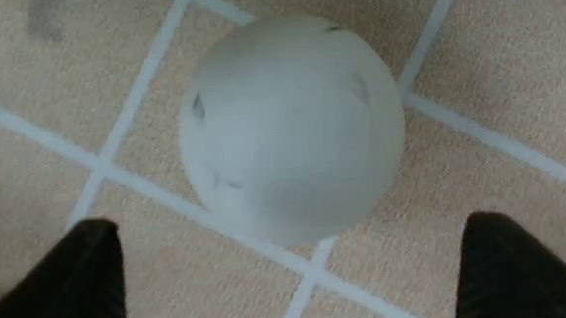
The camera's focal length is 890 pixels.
How wide should I open the fingers to get around the ball seen at (293, 114), in cm? Round it.
Answer:
4 cm
Give me the range from the camera to the ball seen at (293, 114). Give it in cm. Round it.
Answer:
14 cm
